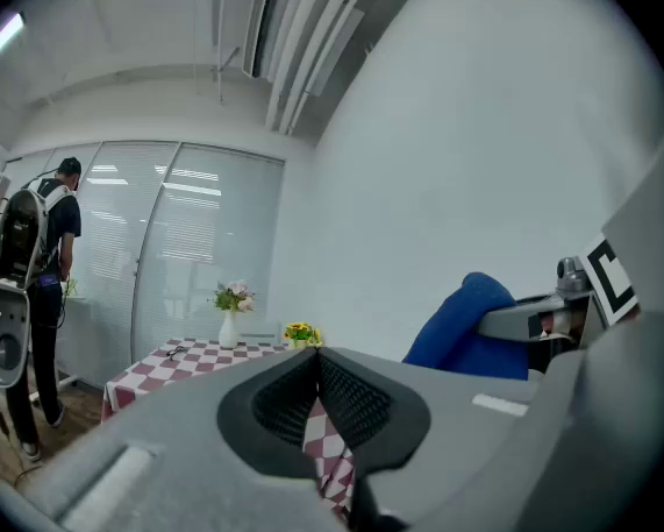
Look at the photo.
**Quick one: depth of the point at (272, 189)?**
147.9 cm

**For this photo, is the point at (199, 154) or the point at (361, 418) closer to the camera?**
the point at (361, 418)

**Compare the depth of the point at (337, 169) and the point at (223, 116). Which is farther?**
the point at (223, 116)

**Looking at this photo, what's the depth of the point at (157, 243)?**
98.5 cm

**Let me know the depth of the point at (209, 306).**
111.7 cm

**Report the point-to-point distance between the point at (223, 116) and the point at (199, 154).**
55.2 cm

